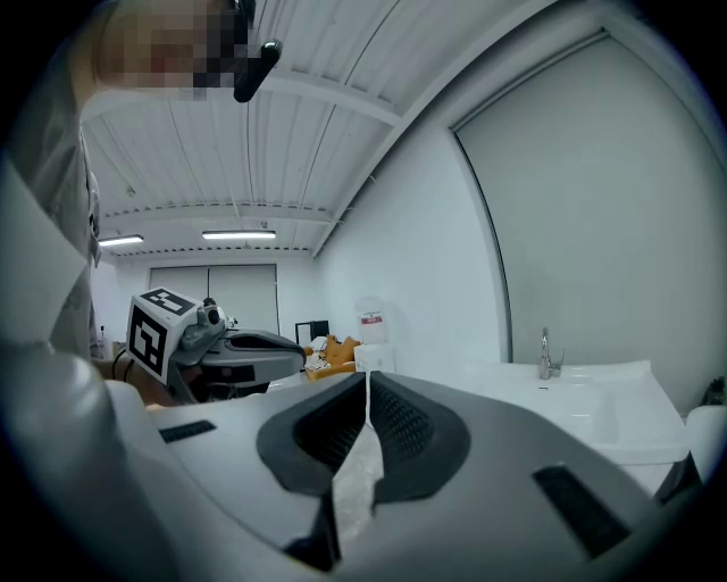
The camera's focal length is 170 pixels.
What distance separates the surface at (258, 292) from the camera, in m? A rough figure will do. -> 4.03 metres.
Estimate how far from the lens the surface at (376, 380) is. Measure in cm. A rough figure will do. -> That's 10 centimetres.
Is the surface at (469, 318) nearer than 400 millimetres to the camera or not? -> No.
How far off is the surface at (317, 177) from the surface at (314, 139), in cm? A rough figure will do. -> They're about 60 centimetres apart.
